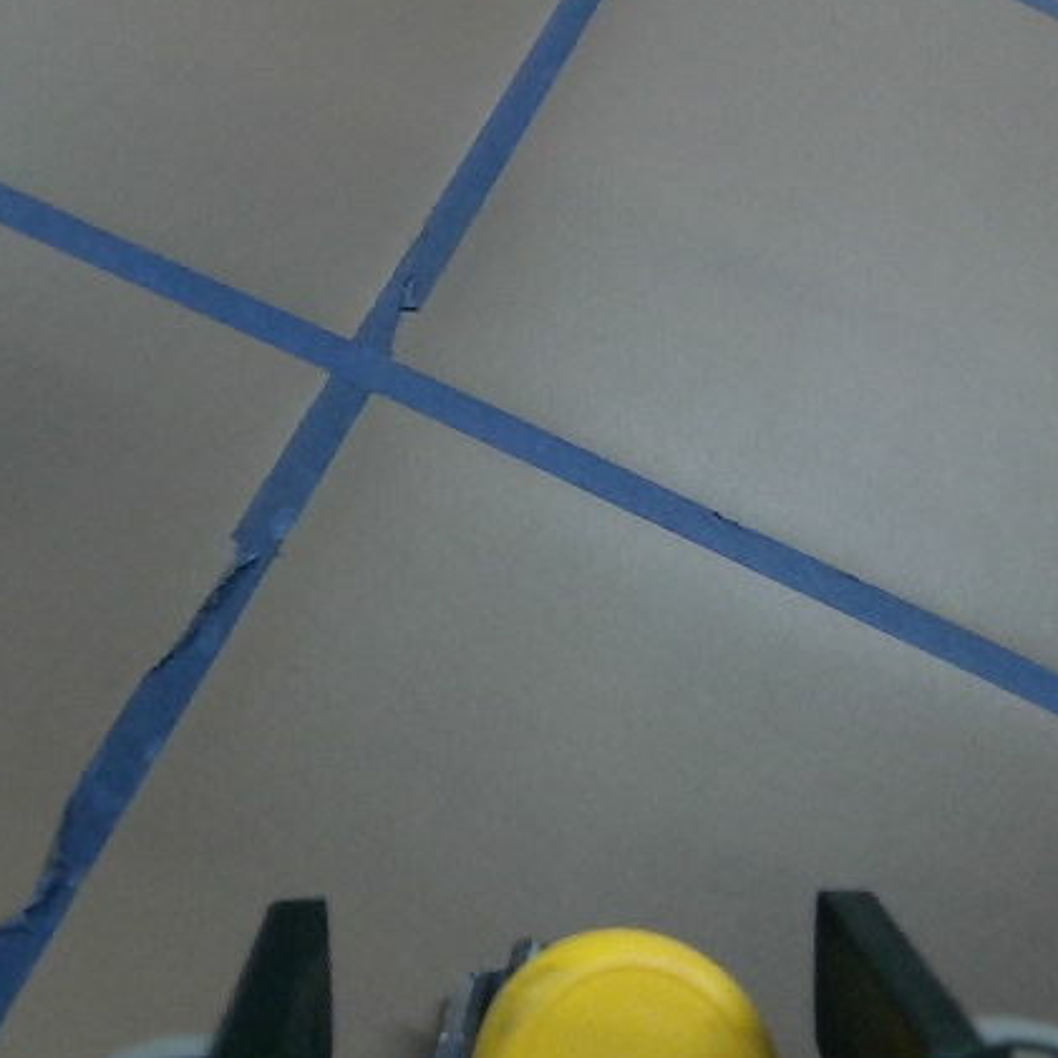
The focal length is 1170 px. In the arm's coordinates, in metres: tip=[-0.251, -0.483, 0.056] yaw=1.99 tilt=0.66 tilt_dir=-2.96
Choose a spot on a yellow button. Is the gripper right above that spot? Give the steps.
Yellow button: pixel (625, 1034)
Where the gripper would land: (567, 950)
Offset right in the image ≈ 0.001 m
Offset up in the image ≈ -0.013 m
Image right, in the arm's axes = (cos(yaw), sin(yaw)) = (cos(1.99), sin(1.99)) = (-0.407, 0.913)
Image up, in the arm's axes = (-sin(yaw), cos(yaw)) = (-0.913, -0.407)
Move = offset right * image right + offset up * image up = 0.001 * (-0.407, 0.913) + (-0.013) * (-0.913, -0.407) = (0.011, 0.006) m
Goal = tip + move = (-0.251, -0.483) + (0.011, 0.006) = (-0.240, -0.477) m
Distance to move = sqrt(0.011^2 + 0.006^2) = 0.013 m
Lined up (within 0.02 m)? 0.013 < 0.02, so yes
